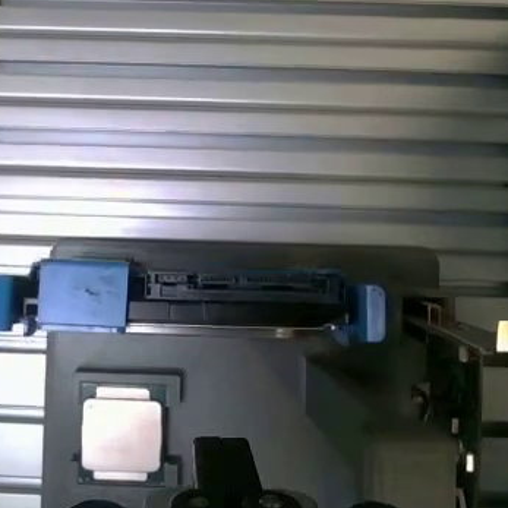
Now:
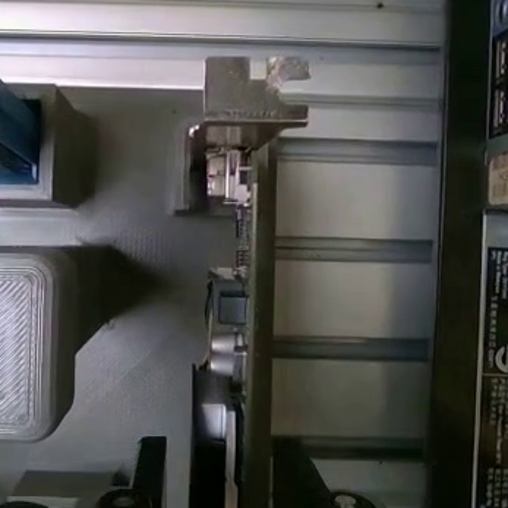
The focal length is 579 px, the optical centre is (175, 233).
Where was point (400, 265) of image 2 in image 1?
out of view
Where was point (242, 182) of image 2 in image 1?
[465, 350]
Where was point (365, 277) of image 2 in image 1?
[499, 378]
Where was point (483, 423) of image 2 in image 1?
out of view
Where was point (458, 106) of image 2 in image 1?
out of view
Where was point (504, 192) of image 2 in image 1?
out of view
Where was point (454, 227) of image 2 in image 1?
out of view
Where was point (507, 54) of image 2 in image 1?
out of view
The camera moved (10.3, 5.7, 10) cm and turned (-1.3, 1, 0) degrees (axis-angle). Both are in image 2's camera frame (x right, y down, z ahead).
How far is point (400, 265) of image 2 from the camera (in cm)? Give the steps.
Same point in image 1: out of view, so can't triangulate
Estimated depth ~ 23.1 cm
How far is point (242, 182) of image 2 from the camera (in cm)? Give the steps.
Same point in image 1: (465, 350)
Lens distortion: small
Without the rotation = (465, 350) rotated by (1.3, -1, 0) degrees = (451, 335)
Disparity in x = 451 - 242 = 209 px
Pixels from centre = 451 - 175 = 276 px
Depth = (focal length * move right - pixels from centre * move ahead) / disparity = (579 * 10.3 - 276 * 10) / 209 = (5963.7 - 2760) / 209 = 3203.7 / 209 = 15.3 cm
